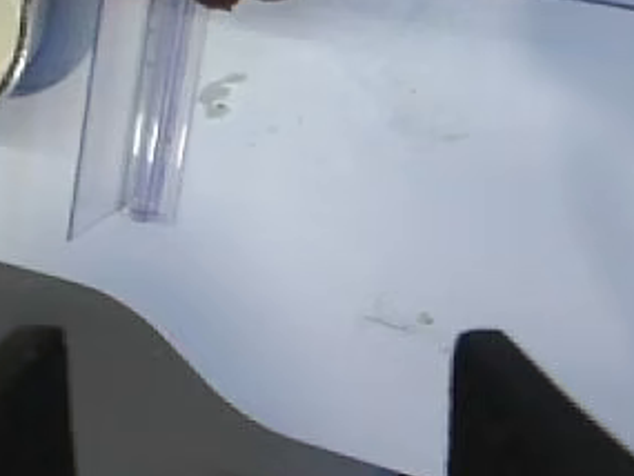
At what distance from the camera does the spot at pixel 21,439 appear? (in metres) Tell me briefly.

The spot at pixel 21,439 sits 0.100 m from the camera.

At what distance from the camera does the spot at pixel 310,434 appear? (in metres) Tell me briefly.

The spot at pixel 310,434 sits 0.285 m from the camera.

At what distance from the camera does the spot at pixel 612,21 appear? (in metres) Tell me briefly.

The spot at pixel 612,21 sits 0.241 m from the camera.

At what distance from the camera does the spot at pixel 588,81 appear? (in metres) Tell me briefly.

The spot at pixel 588,81 sits 0.245 m from the camera.

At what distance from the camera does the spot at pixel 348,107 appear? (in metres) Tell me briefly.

The spot at pixel 348,107 sits 0.260 m from the camera.

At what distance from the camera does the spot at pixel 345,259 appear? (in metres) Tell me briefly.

The spot at pixel 345,259 sits 0.270 m from the camera.

